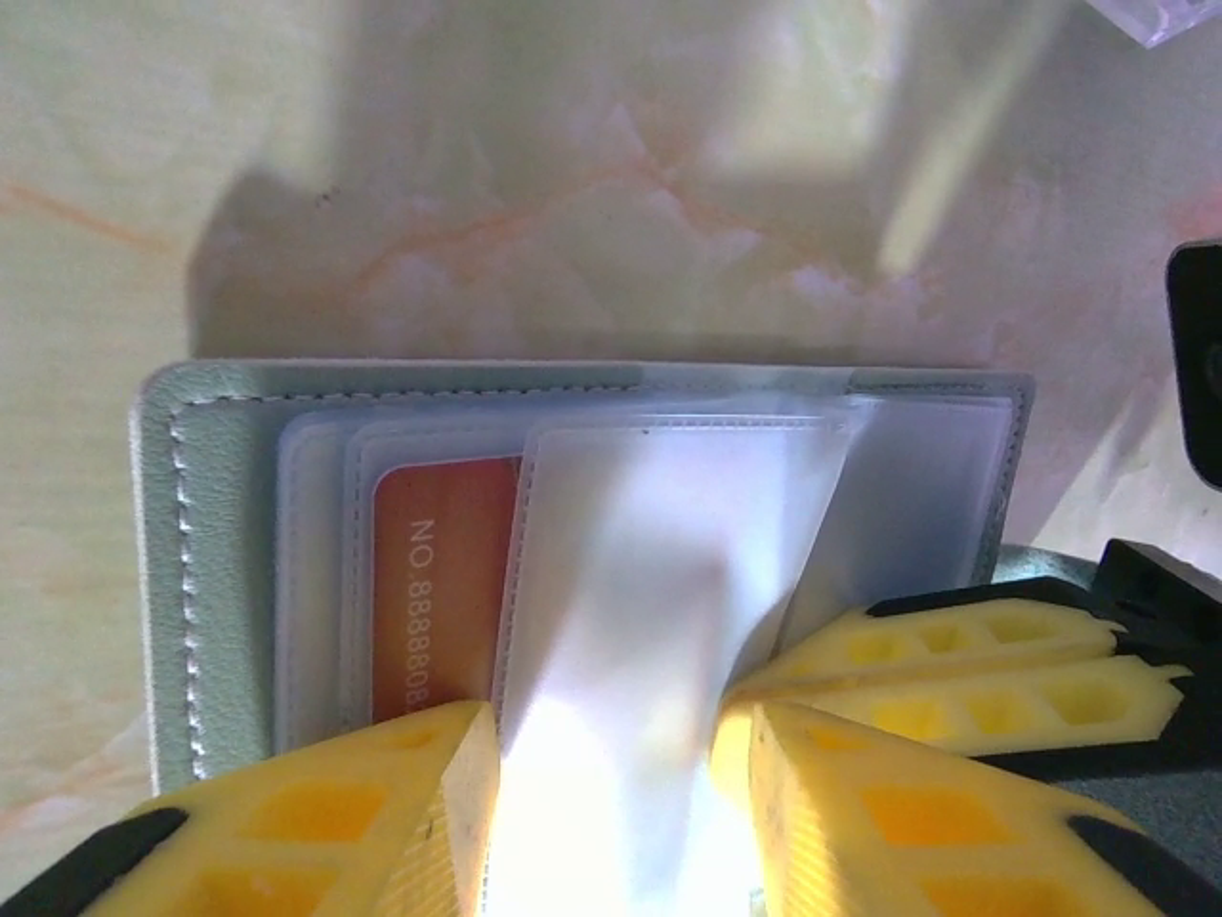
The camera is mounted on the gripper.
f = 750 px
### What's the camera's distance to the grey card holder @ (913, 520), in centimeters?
13.9 cm.

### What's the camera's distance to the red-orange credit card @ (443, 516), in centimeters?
8.1 cm.

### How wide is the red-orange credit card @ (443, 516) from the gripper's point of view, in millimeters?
My estimate is 15 mm.

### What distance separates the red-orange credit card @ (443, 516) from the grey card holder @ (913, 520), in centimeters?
roughly 9.5 cm

